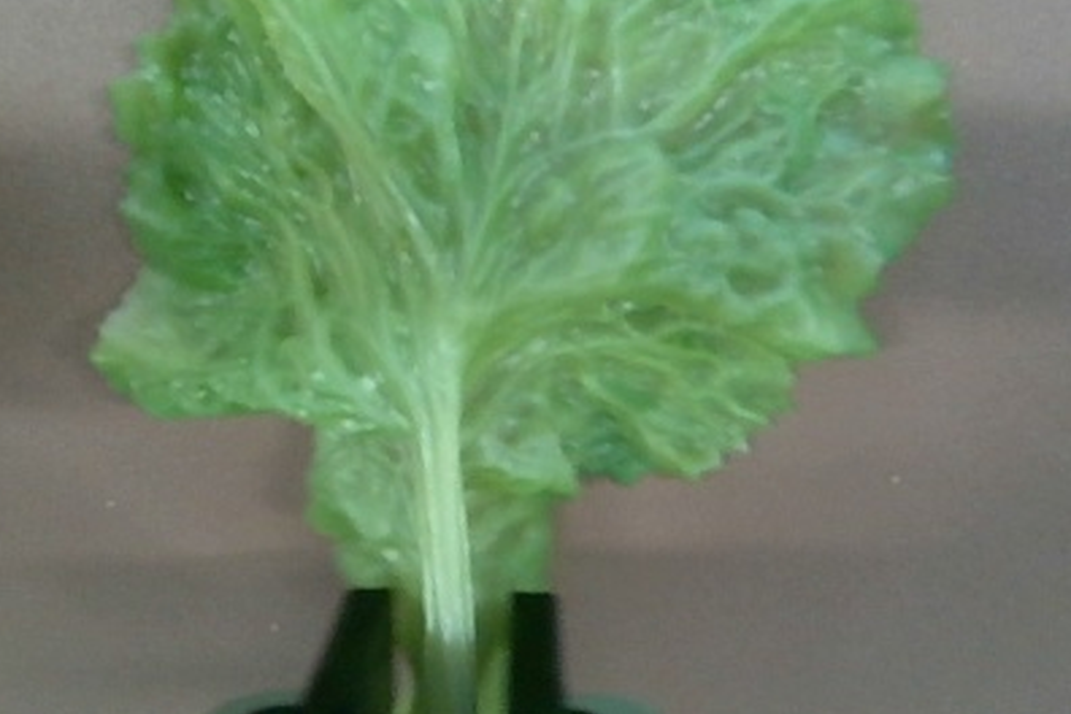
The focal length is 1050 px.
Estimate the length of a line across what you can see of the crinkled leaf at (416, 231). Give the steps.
Real size ~ 10.3 cm
Opposite edges: (143, 48), (738, 447)
Apparent size = sqrt((738 - 143)**2 + (447 - 48)**2) = 716 px
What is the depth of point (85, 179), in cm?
15.9
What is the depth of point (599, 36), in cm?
13.6
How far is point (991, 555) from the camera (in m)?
0.175
